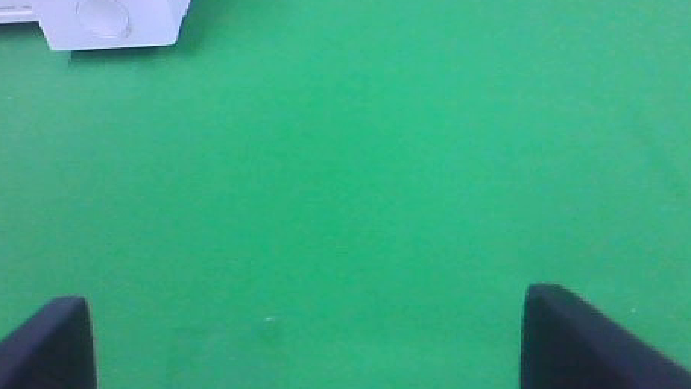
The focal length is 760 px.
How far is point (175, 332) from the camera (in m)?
0.402
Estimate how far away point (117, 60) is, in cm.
55.2
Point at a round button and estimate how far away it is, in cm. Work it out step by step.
Position in the image: (102, 12)
Edges: (78, 15), (128, 15)
Size in the image = 128 - 78 = 50 px
Actual size: about 3.4 cm
Depth = focal length * actual size / size in the image = 760 * 3.4 / 50 = 51.7 cm
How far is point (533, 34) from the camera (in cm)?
53.4
